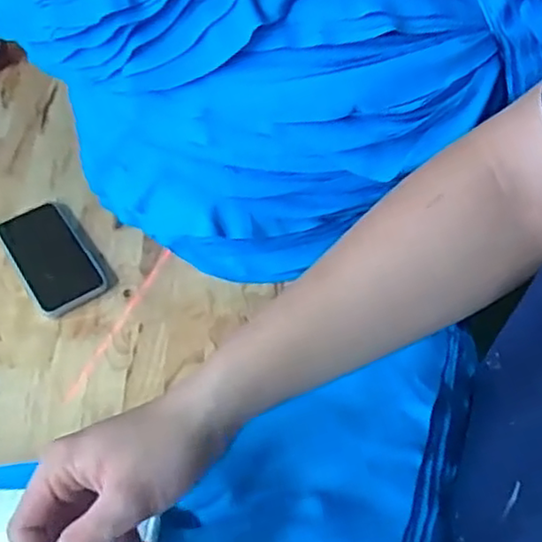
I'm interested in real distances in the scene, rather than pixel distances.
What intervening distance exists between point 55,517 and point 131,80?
0.400 meters

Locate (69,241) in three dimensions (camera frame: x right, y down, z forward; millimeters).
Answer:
(-224, -33, 739)

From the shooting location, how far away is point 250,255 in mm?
698

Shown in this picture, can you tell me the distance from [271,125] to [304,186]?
66mm

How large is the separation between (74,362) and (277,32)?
36.6cm

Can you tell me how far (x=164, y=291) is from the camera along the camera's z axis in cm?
69.6

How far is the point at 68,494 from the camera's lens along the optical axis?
0.372 meters

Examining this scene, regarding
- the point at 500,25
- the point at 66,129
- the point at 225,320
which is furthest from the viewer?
the point at 66,129

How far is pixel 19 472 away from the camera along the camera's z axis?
51.4 cm

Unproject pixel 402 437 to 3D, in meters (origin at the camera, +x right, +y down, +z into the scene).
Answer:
(0.101, 0.127, 0.511)

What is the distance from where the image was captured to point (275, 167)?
62.2cm

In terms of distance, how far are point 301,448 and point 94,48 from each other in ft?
1.299

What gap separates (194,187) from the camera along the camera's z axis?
25.70 inches

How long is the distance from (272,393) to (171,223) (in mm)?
313

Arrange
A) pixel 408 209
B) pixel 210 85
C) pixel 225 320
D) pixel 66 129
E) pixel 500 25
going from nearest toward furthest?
pixel 408 209
pixel 500 25
pixel 210 85
pixel 225 320
pixel 66 129

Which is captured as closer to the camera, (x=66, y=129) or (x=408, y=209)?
(x=408, y=209)

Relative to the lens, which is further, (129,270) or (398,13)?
(129,270)

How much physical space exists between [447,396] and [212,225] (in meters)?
0.273

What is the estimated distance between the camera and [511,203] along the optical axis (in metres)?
0.367

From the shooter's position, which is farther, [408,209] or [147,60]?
[147,60]

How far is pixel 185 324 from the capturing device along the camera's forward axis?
0.672 m

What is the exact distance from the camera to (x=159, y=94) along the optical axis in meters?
0.622

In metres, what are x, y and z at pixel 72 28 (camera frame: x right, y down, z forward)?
(-0.173, -0.212, 0.579)
